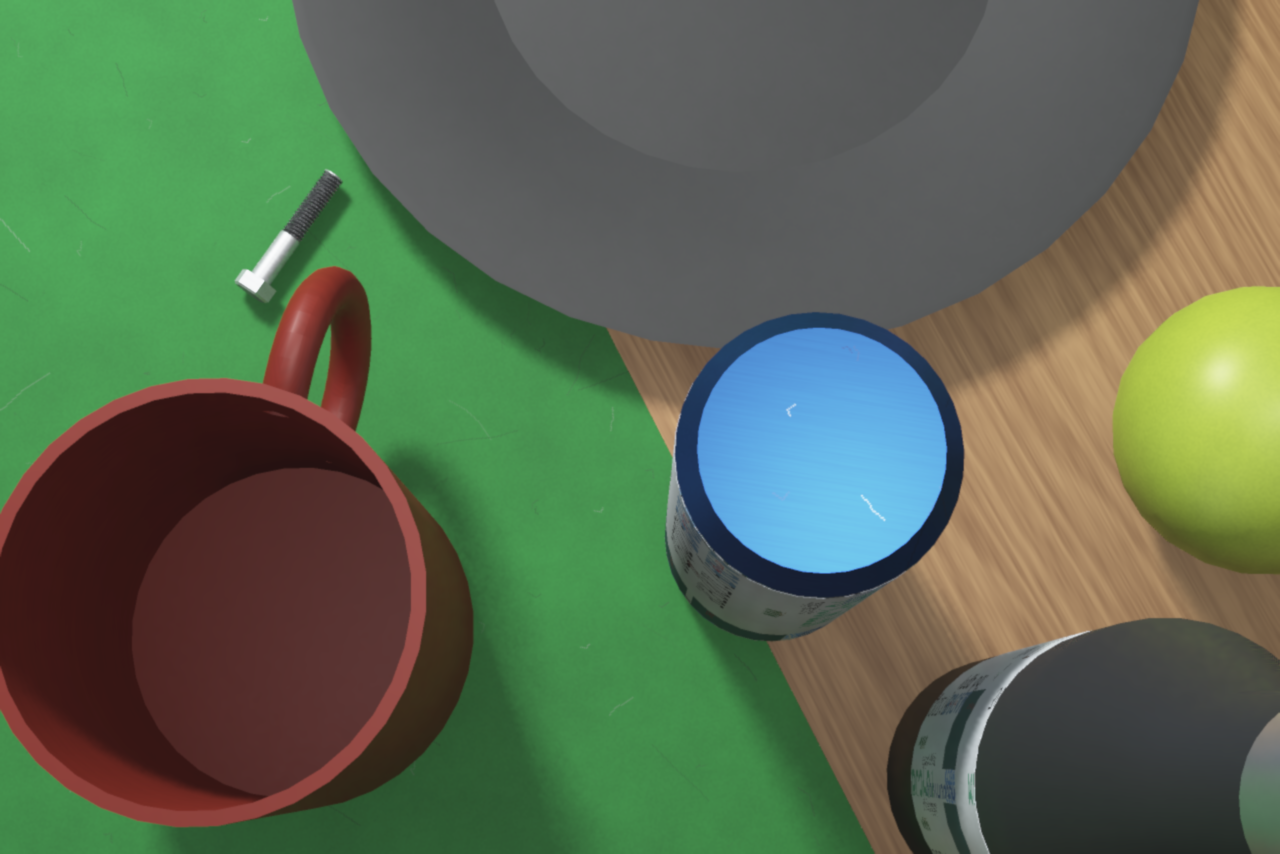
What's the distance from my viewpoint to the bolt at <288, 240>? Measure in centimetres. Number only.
44.9
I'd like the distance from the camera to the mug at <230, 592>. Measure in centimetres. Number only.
43.5
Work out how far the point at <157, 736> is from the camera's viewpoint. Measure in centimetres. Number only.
42.2
